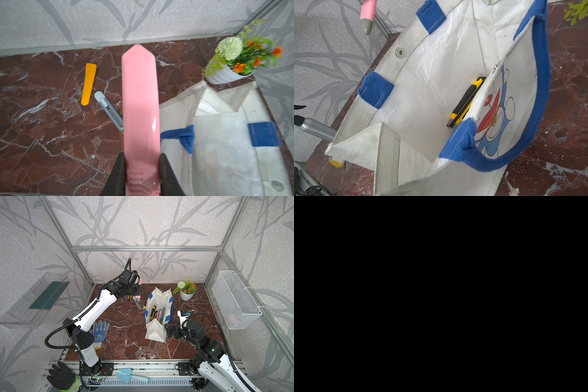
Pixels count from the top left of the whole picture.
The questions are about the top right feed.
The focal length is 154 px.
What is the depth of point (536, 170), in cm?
28.0
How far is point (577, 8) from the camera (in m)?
0.275
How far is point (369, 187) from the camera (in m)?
0.417
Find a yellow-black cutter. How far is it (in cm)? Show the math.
Pixel: (466, 100)
Endpoints: (450, 127), (480, 77)
Apparent size = sqrt((480 - 450)**2 + (127 - 77)**2) = 58 px
Real size ~ 14.5 cm
Depth = focal length * real size / apparent size = 154 * 14.5 / 58 = 38.5 cm
